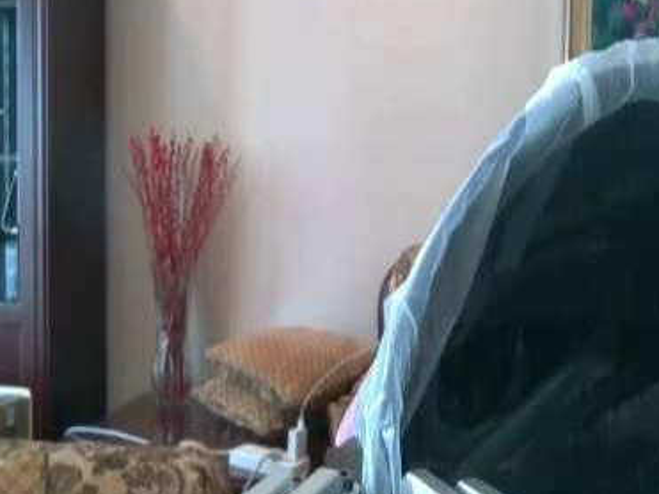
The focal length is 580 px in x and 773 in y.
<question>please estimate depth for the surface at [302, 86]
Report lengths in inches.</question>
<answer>88.9 in.</answer>
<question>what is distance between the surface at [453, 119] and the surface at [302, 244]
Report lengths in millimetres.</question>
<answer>672 mm.</answer>
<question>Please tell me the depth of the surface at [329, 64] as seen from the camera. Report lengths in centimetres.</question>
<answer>224.7 cm.</answer>
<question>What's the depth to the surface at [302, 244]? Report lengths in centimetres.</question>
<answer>223.4 cm.</answer>
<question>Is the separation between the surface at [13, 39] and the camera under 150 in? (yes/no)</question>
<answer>Yes.</answer>
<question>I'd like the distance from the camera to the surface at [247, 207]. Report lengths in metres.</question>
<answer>2.266 m.</answer>
